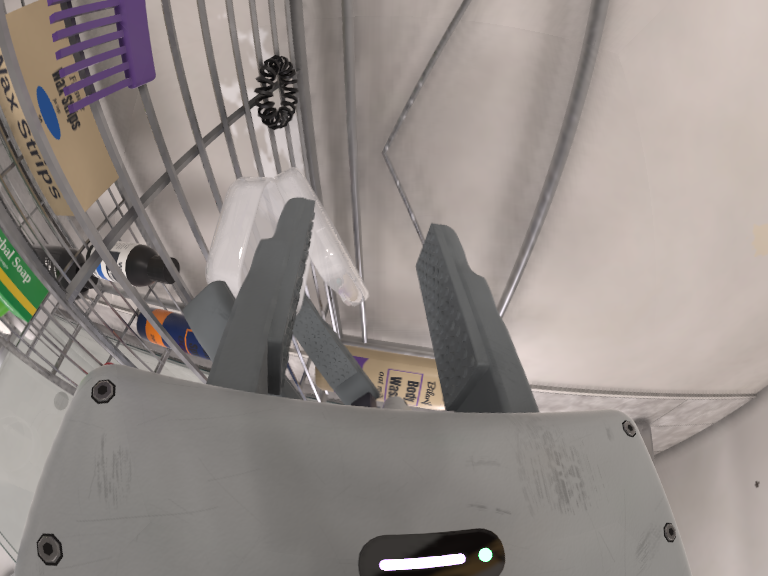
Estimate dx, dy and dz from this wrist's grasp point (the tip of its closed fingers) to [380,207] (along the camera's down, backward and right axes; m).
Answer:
(-0.051, -0.189, 0.003)

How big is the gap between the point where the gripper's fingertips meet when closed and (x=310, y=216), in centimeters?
3.5

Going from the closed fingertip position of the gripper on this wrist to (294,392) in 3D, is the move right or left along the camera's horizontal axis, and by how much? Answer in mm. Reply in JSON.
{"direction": "left", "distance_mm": 28}

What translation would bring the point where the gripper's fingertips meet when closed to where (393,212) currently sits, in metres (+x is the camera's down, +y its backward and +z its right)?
(-0.046, -0.191, 0.016)

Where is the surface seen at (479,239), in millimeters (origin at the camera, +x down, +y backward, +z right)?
(-49, -340, 97)

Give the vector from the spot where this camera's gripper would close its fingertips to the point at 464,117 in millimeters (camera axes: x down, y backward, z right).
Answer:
(-107, -103, 70)

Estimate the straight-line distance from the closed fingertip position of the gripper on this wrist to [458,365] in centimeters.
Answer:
7.8

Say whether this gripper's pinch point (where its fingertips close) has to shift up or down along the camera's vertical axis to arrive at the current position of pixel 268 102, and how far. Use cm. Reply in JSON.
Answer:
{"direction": "up", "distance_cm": 7.2}

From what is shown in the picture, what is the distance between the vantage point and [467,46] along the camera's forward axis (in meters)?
0.202

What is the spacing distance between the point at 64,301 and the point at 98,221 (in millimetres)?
526

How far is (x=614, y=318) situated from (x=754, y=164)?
269 mm

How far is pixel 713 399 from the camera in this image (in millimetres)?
507

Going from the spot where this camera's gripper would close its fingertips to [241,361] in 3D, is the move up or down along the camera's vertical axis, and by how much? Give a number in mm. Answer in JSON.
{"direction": "down", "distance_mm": 42}

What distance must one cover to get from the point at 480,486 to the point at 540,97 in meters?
0.269

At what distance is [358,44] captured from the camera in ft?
0.702

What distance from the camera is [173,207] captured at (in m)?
0.379

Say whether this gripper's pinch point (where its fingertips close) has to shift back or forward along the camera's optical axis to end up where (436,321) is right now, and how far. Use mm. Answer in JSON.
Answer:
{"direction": "back", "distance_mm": 34}

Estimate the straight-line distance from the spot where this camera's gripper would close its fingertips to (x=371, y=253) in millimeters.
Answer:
241

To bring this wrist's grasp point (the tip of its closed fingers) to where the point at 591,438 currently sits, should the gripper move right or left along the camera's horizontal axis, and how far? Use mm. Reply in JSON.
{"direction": "right", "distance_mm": 45}

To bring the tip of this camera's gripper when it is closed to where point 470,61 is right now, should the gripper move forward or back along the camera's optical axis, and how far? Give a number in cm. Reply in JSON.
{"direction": "forward", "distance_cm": 6.7}
